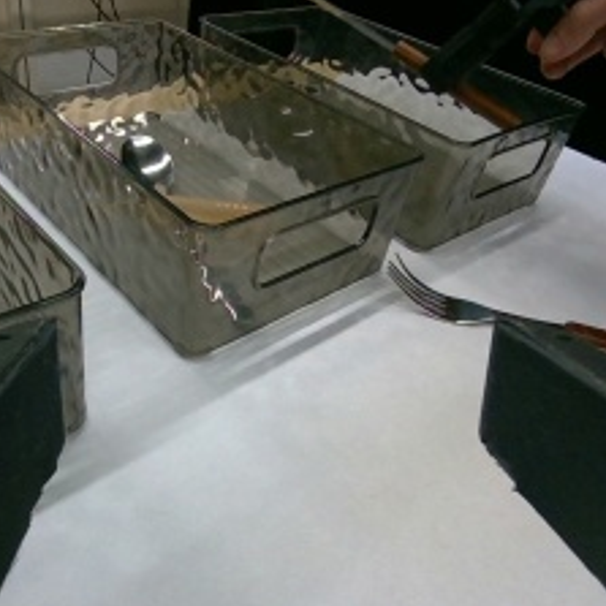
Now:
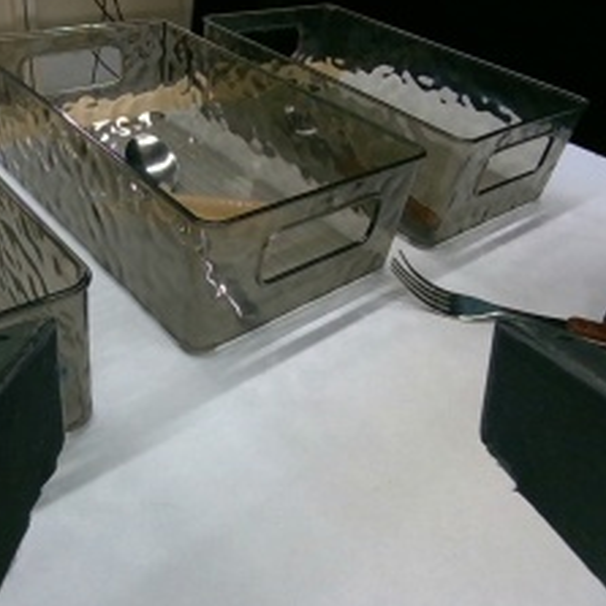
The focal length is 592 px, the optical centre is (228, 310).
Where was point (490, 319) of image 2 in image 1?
[488, 323]
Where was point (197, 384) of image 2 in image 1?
[192, 389]
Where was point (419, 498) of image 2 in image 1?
[416, 505]
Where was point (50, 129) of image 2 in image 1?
[44, 129]
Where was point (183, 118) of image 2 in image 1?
[179, 118]
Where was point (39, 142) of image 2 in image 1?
[33, 143]
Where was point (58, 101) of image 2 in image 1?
[53, 101]
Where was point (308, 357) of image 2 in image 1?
[304, 361]
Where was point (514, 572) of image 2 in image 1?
[512, 580]
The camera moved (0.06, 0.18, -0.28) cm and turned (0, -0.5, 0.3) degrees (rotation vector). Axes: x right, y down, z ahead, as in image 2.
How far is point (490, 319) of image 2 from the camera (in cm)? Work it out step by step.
Match in image 1: (488, 323)
Lens distortion: small
Corrected for the turn = (488, 323) rotated by (0, 0.5, -0.3) degrees = (494, 322)
Parallax in x = 494 - 490 = 4 px, too small to triangulate
Depth ≈ 33.6 cm
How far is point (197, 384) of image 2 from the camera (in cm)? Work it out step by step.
Match in image 1: (192, 389)
Lens distortion: small
Corrected for the turn = (192, 389) rotated by (0, 0.5, -0.3) degrees = (198, 389)
Parallax in y = 389 - 384 = 5 px, too small to triangulate
Depth ≈ 27.5 cm
